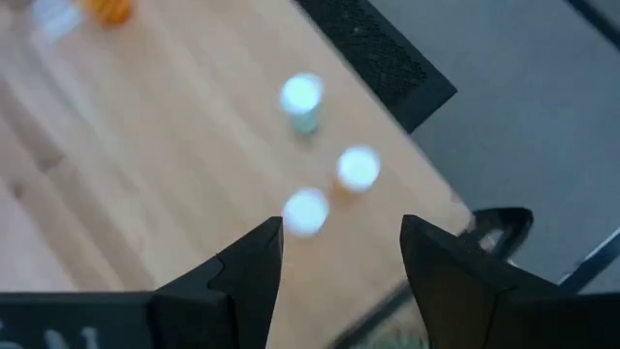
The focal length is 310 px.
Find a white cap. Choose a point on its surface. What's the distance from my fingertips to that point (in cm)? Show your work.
Where the fingertips would meet: pixel (345, 229), depth ≈ 10.9 cm
White cap: pixel (306, 206), depth ≈ 19.6 cm
Forward = object depth − fingertip depth = 19.6 − 10.9 = 8.7 cm
Right of the fingertips ≈ -1.5 cm
Down from the fingertips ≈ 0.1 cm
Straight-line distance = √(forward² + right² + down²) = √(8.7² + (-1.5)² + 0.1²) = 8.8 cm
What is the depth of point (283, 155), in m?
0.265
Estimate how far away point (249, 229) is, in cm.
25.6
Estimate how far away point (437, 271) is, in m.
0.082
